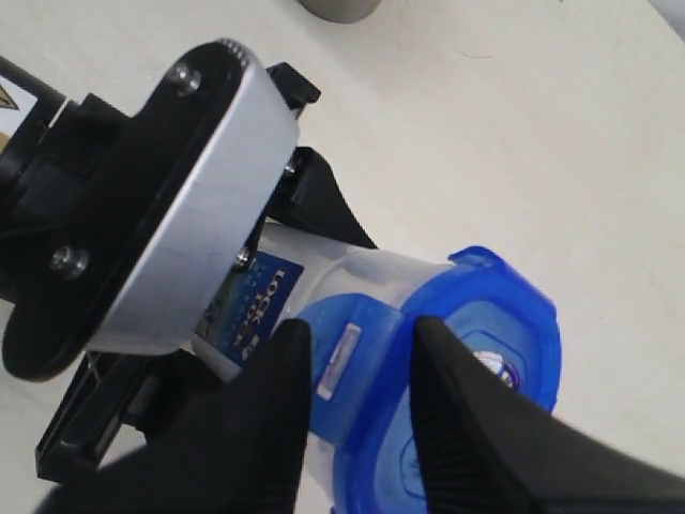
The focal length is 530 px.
Operator: In this picture, how far from the camera is the spot at pixel <669, 179>?
Robot: roughly 34.9 cm
Operator: Does the camera see the spot at pixel <620, 168> from a shorter distance than the spot at pixel <94, 255>? (yes/no)
Robot: no
Operator: How distant is the spot at pixel <292, 440> from the spot at pixel <202, 230>?
Robot: roughly 4.1 cm
Operator: I'm trying to tell which is farther from the camera, the spot at pixel <292, 440> or the spot at pixel <340, 47>.
Robot: the spot at pixel <340, 47>
Operator: how far away is the spot at pixel <645, 411> from the camera in this shot
Robot: roughly 32.9 cm
Operator: The spot at pixel <202, 230> is how far from the camera?
Robot: roughly 9.5 cm
